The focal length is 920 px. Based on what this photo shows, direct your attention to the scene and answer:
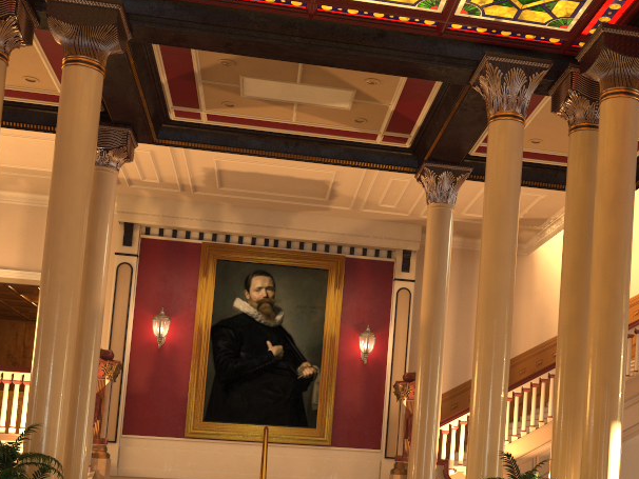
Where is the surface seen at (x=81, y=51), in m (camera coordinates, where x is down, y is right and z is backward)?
(-1.62, -2.09, -8.79)

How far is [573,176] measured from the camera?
8.97m

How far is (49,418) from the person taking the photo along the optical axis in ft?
26.3

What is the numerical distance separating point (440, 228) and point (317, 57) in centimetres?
340

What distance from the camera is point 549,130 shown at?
37.7 feet

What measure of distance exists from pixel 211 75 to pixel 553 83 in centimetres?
385

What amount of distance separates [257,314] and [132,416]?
9.10 feet

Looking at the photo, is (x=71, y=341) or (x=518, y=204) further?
(x=518, y=204)

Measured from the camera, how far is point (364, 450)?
16065mm

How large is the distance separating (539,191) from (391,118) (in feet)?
12.0

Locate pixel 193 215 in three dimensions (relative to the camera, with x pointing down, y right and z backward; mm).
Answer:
(-375, -2149, -16450)

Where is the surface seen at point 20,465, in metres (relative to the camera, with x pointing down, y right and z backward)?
(1.87, -2.42, -7.64)

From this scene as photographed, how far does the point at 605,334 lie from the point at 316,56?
3.97 meters

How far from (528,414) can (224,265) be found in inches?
246

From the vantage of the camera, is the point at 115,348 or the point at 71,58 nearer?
the point at 71,58

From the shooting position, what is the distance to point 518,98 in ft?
29.5

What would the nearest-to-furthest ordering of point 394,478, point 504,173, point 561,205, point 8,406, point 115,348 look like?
1. point 504,173
2. point 394,478
3. point 561,205
4. point 115,348
5. point 8,406

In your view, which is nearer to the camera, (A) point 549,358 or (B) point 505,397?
(B) point 505,397

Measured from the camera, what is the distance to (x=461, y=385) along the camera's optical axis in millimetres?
16702

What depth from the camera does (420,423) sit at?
1140cm

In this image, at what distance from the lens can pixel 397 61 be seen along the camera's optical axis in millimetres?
9353

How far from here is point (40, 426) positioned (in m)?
8.00

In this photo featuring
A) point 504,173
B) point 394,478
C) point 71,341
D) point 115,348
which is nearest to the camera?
point 71,341
